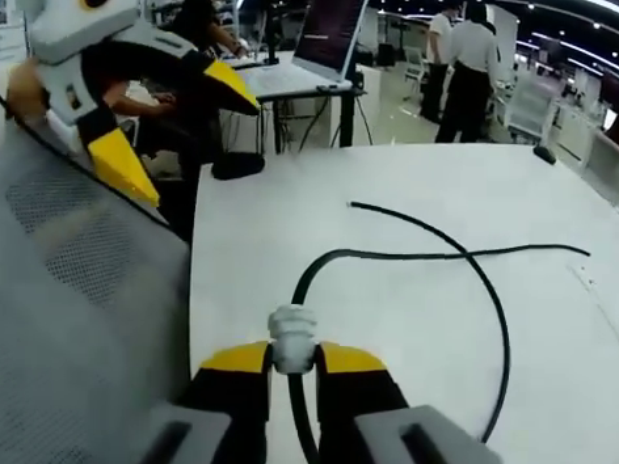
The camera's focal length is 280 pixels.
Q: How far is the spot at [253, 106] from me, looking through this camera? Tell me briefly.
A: That's 0.174 meters.
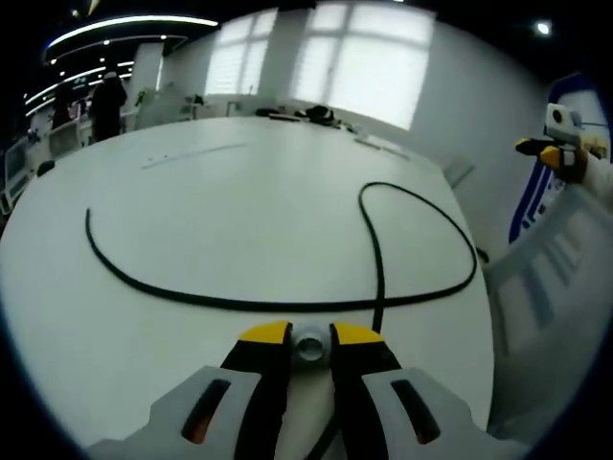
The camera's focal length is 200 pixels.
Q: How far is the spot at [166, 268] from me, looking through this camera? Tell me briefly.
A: That's 0.136 meters.
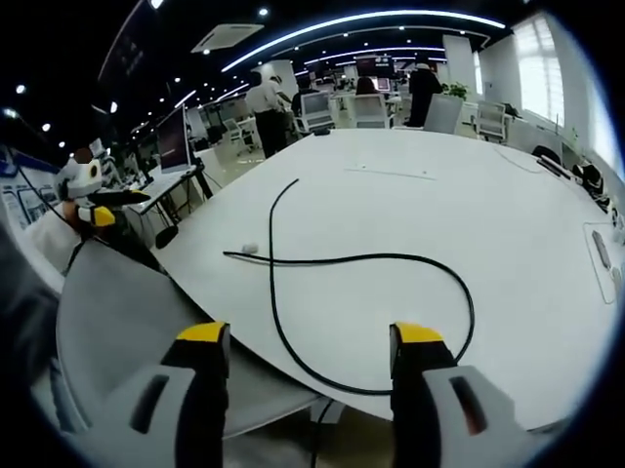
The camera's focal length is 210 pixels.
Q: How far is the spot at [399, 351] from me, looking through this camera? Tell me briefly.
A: That's 0.068 meters.
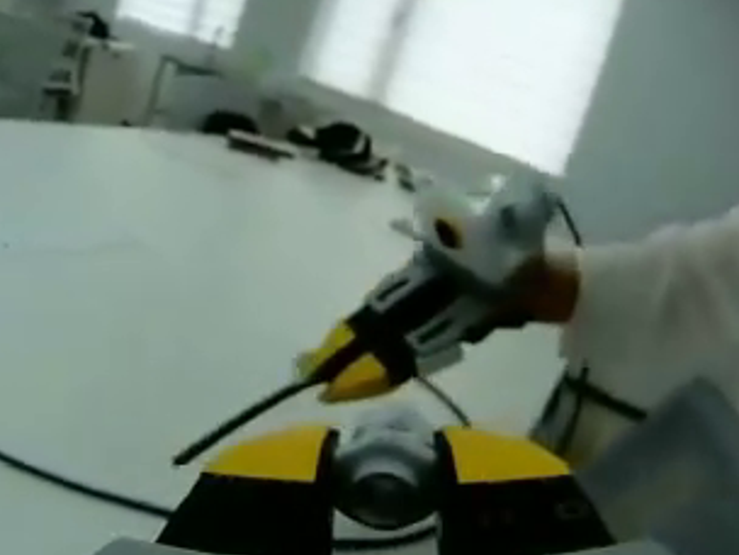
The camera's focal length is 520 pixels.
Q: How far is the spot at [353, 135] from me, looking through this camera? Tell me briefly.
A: That's 1.685 meters.
